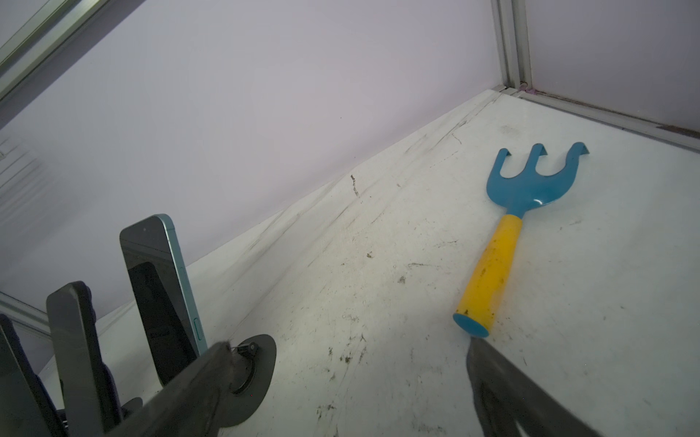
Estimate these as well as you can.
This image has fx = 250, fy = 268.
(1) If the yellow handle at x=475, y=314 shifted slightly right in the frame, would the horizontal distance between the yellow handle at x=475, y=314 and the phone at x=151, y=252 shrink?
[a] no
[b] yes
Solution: a
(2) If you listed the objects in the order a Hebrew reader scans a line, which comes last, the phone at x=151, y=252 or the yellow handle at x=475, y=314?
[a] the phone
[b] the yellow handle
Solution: a
